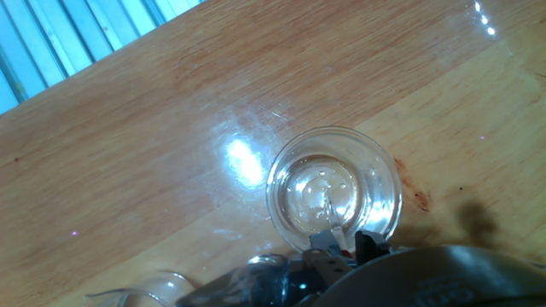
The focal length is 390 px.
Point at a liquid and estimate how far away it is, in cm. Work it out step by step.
Position in the image: (321, 180)
Opposite edges: (280, 203), (360, 182)
Size in the image = √((360 − 280)² + (203 − 182)²) = 83 px
Real size ≈ 7.0 cm
Depth = focal length × real size ÷ size in the image = 390 × 7.0 ÷ 83 = 32.9 cm
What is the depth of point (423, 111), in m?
0.335
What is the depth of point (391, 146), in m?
0.331
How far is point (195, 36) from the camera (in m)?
0.342
